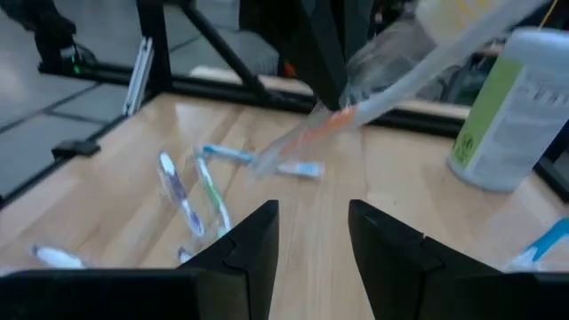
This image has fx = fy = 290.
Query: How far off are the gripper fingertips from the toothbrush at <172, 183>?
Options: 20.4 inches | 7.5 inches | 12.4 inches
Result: 12.4 inches
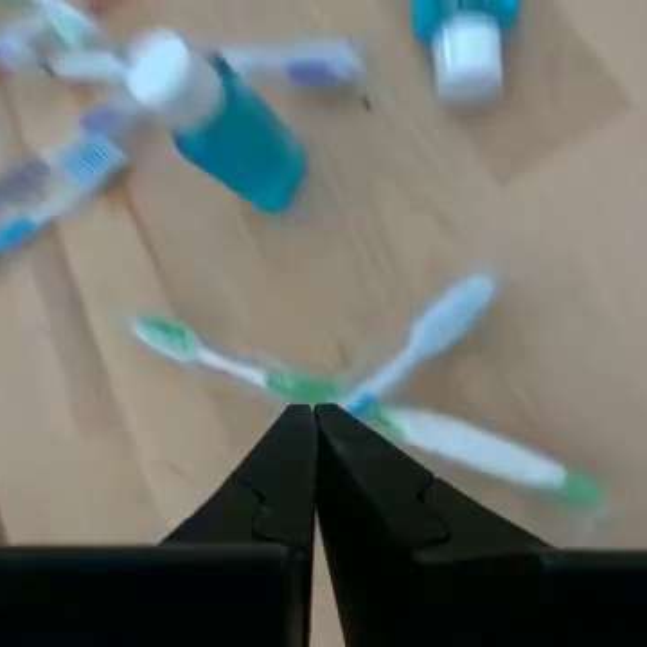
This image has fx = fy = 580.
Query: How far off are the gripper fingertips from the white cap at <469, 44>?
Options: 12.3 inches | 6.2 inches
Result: 6.2 inches
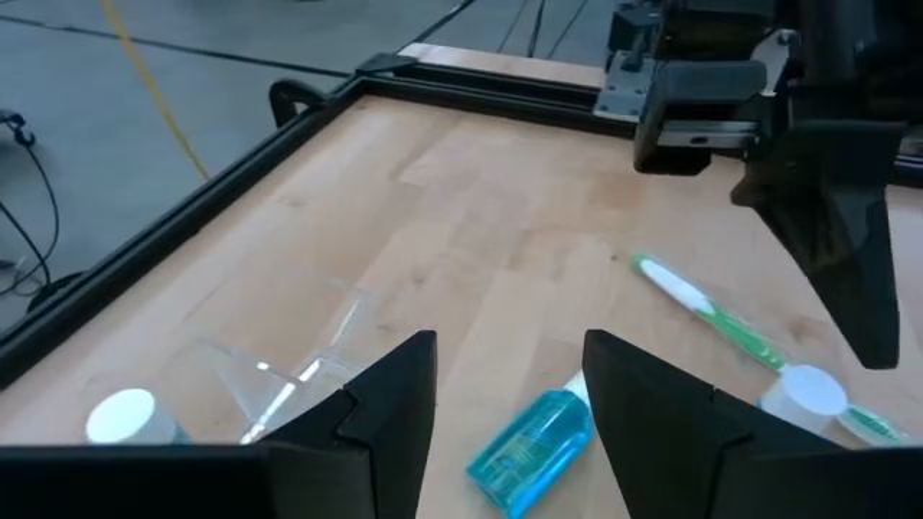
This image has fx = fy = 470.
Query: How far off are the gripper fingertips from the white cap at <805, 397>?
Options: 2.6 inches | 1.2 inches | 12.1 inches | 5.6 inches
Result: 5.6 inches
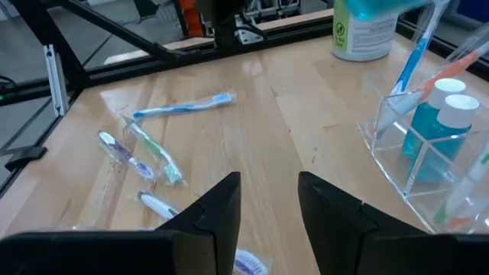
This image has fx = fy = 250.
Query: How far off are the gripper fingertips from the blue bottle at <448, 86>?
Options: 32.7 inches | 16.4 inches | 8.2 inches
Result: 8.2 inches
